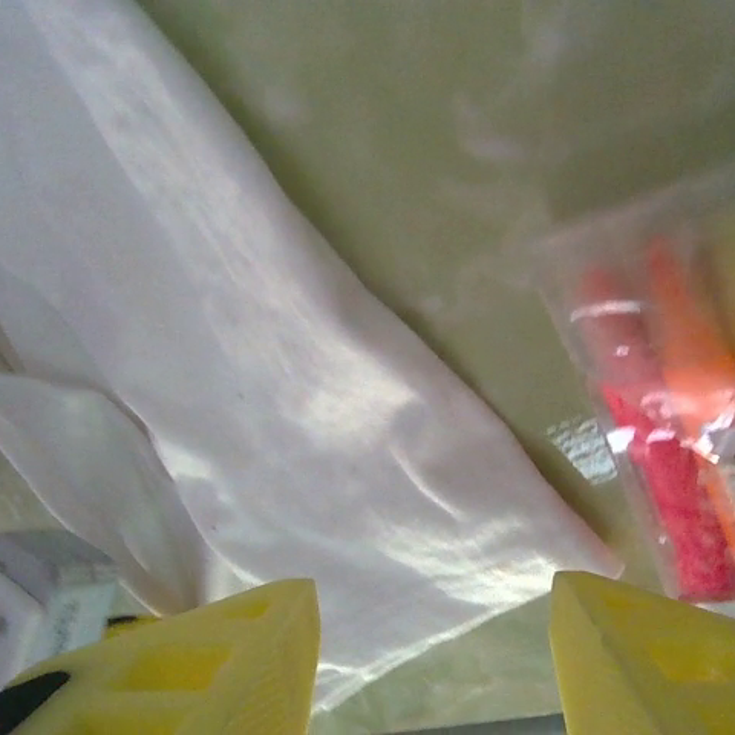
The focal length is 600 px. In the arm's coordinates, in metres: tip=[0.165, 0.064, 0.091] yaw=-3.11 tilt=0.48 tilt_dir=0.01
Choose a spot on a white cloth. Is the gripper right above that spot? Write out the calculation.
White cloth: pixel (196, 386)
Going straight down, the gripper lands at: (572, 391)
Error right in the picture ≈ -0.139 m
Error up in the picture ≈ -0.024 m
Picture right, in the arm's axes = (cos(yaw), sin(yaw)) = (cos(-3.11), sin(-3.11)) = (-1.000, -0.032)
Picture up, in the arm's axes = (-sin(yaw), cos(yaw)) = (0.032, -1.000)
Move = error right * picture right + error up * picture up = -0.139 * (-1.000, -0.032) + (-0.024) * (0.032, -1.000) = (0.138, 0.028) m
Target = tip + move = (0.165, 0.064) + (0.138, 0.028) = (0.303, 0.092) m
Distance to move = sqrt(0.138^2 + 0.028^2) = 0.141 m
Lined up (within 0.02 m)? 0.141 >= 0.02, so no
